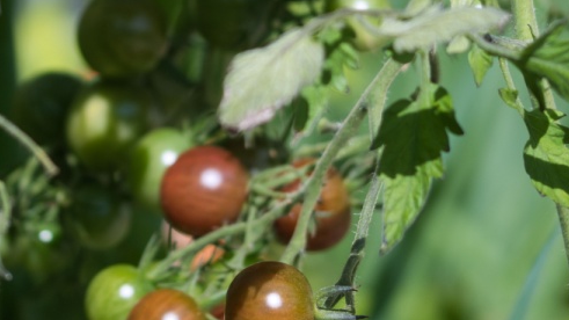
In real life, the tomato leaf at (413,155) is about 1.8 in long.
From the lens, the tomato leaf at (413,155) is about 17.8 in away.
